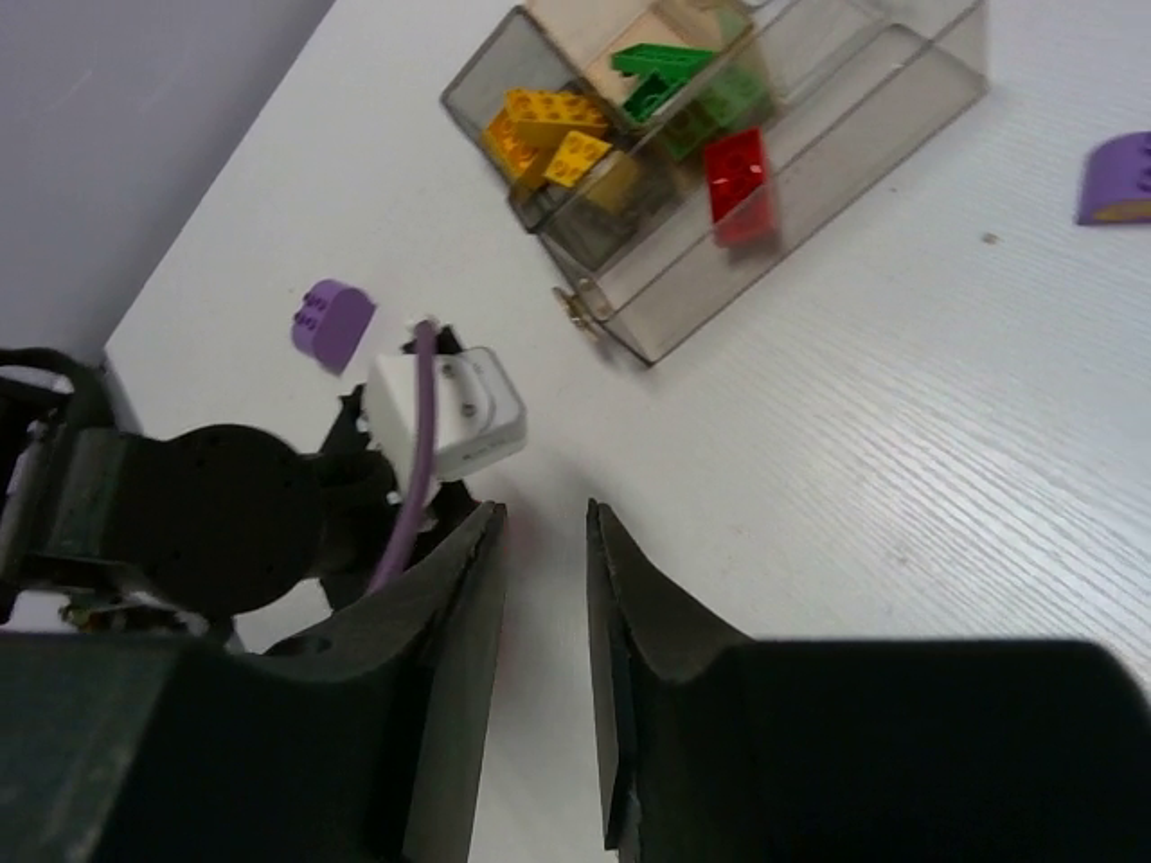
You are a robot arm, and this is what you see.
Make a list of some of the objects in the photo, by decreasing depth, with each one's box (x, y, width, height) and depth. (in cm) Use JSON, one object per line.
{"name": "purple block", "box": [291, 279, 85, 95], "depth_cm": 52.5}
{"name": "yellow block", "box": [482, 110, 70, 81], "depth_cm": 47.1}
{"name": "yellow block", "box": [505, 88, 105, 61], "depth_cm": 44.1}
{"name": "green block", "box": [611, 43, 105, 38], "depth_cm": 42.9}
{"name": "green block", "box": [622, 74, 63, 50], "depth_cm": 42.2}
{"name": "yellow block", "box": [543, 131, 68, 58], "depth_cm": 42.0}
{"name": "clear plastic box", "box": [444, 0, 543, 363], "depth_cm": 39.0}
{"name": "red block", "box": [703, 128, 72, 118], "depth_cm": 38.9}
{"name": "yellow block", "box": [579, 151, 63, 63], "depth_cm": 38.8}
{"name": "green block", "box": [660, 101, 61, 61], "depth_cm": 38.2}
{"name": "green block", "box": [698, 67, 75, 61], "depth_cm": 37.6}

